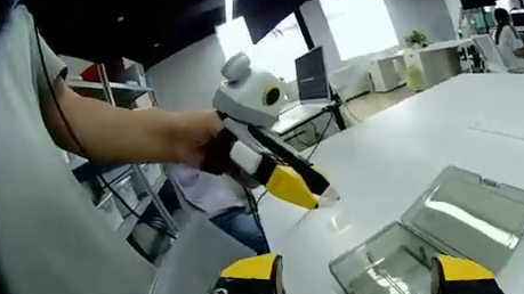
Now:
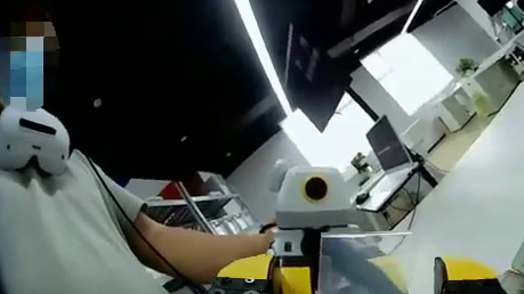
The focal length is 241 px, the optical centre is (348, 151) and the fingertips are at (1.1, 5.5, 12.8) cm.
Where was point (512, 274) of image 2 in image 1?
[399, 226]
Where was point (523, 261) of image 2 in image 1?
[412, 219]
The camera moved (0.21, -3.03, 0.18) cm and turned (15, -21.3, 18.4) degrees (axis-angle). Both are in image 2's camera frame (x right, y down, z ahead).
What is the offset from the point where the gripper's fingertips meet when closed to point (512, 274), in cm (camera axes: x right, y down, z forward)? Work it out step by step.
Same point in image 1: (399, 226)
Lens distortion: too large to triangulate
Estimated depth ≈ 23.2 cm
Right of the camera ≈ 21.4 cm
Down from the camera ≈ 16.2 cm
Offset = (right, down, depth) - fingertips = (21.4, 16.2, 23.2) - (1.1, 5.5, 12.8) = (20.3, 10.7, 10.4) cm
Between the fingers? no
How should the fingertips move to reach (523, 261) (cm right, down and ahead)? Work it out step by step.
Same point in image 1: (412, 219)
Lens distortion: too large to triangulate
Estimated depth ≈ 23.6 cm
Right of the camera ≈ 23.5 cm
Down from the camera ≈ 14.9 cm
Offset = (right, down, depth) - fingertips = (23.5, 14.9, 23.6) - (1.1, 5.5, 12.8) = (22.4, 9.4, 10.8) cm
Between the fingers? no
